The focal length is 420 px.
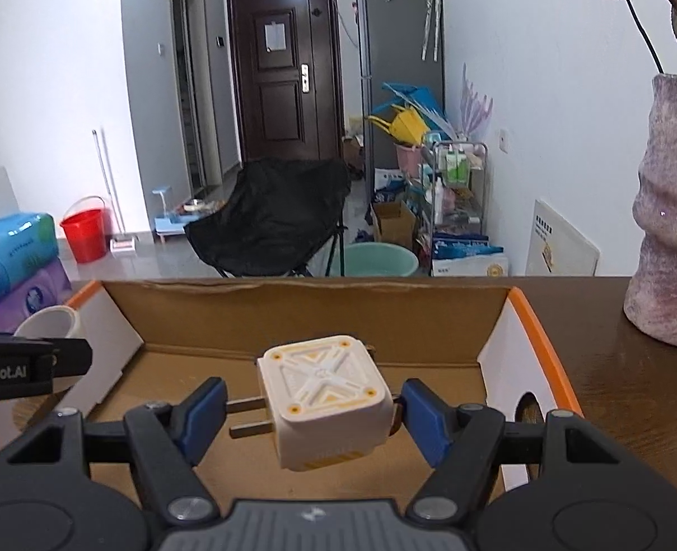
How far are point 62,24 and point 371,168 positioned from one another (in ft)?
7.800

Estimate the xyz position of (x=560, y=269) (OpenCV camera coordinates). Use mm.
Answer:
(633, -21, 1071)

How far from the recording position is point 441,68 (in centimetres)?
247.4

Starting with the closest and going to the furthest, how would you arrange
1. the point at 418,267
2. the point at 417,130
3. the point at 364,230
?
the point at 418,267 → the point at 417,130 → the point at 364,230

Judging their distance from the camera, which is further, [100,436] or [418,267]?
[418,267]

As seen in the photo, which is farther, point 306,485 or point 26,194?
point 26,194

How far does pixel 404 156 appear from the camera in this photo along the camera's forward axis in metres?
2.475

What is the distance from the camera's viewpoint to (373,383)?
13.2cm

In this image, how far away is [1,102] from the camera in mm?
2105

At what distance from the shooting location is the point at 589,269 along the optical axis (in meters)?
0.906

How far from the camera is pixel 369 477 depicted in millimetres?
220

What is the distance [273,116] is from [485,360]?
445.7 cm

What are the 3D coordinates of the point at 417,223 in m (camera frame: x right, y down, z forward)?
(0.399, -0.260, 2.073)

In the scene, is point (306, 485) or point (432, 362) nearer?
point (306, 485)

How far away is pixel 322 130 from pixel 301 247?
10.812 ft

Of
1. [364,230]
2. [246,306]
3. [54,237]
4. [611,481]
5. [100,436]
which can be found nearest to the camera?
[611,481]

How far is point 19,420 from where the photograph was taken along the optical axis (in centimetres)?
19.4

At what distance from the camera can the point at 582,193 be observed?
37.59 inches

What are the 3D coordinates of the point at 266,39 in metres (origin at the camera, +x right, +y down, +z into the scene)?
(-0.731, -2.523, 3.901)

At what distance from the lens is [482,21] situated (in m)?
1.572

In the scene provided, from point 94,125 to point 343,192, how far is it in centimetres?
187.8

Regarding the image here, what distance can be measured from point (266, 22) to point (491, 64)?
319.2 centimetres

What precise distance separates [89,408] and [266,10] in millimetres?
4582
